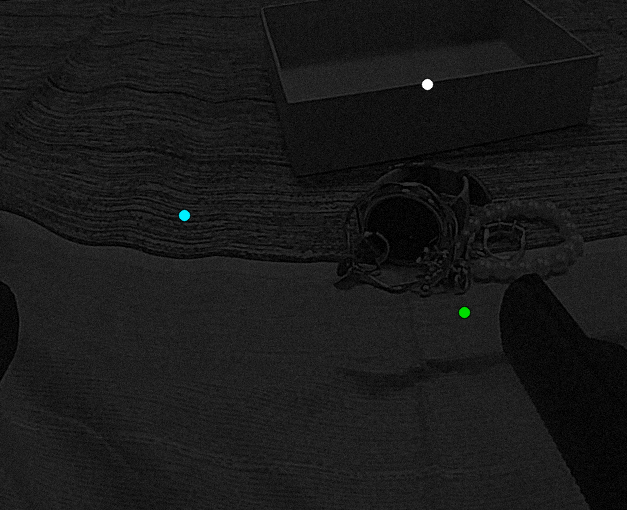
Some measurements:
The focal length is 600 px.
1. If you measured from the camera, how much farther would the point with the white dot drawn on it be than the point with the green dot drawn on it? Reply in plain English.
Around 2.4 inches, I think.
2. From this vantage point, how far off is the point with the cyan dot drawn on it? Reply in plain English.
12.3 inches from the camera.
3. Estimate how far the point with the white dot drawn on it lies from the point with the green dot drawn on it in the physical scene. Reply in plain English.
Straight line: 5.3 inches.
